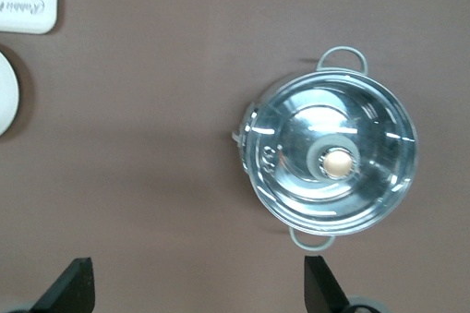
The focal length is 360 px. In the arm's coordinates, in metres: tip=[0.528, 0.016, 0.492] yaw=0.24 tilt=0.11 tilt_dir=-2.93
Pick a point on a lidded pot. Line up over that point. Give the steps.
Lidded pot: at (331, 154)
Going straight down, the gripper lands at: (240, 142)
Offset right in the picture ~ 0.121 m
Offset up in the picture ~ -0.004 m
Picture right, in the arm's axes = (cos(yaw), sin(yaw)) = (cos(0.24), sin(0.24)) = (0.971, 0.238)
Picture up, in the arm's axes = (-sin(yaw), cos(yaw)) = (-0.238, 0.971)
Move = offset right * picture right + offset up * picture up = 0.121 * (0.971, 0.238) + (-0.004) * (-0.238, 0.971) = (0.118, 0.025) m
Target = tip + move = (0.528, 0.016) + (0.118, 0.025) = (0.646, 0.041) m
Distance to move = sqrt(0.118**2 + 0.025**2) = 0.121 m
Lined up before moving (within 0.02 m)? 0.121 >= 0.02, so no
